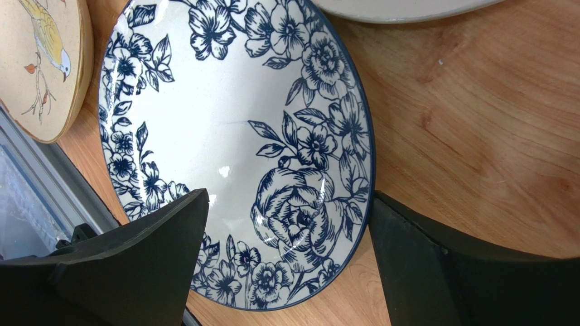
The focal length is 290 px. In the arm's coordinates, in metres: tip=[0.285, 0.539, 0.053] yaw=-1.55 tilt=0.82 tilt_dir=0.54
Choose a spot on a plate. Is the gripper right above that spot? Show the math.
Plate: pixel (234, 117)
Where the gripper would land: (304, 184)
Offset right in the image: about -0.048 m
Offset up in the image: about 0.039 m
Image right, in the arm's axes = (cos(yaw), sin(yaw)) = (cos(-1.55), sin(-1.55)) = (0.021, -1.000)
Image up, in the arm's axes = (-sin(yaw), cos(yaw)) = (1.000, 0.021)
Move = offset right * image right + offset up * image up = -0.048 * (0.021, -1.000) + 0.039 * (1.000, 0.021) = (0.038, 0.049) m
Target = tip + move = (0.285, 0.539) + (0.038, 0.049) = (0.323, 0.588) m
Distance to move = sqrt(0.038^2 + 0.049^2) = 0.062 m
Lined up (within 0.02 m)? 0.062 >= 0.02, so no
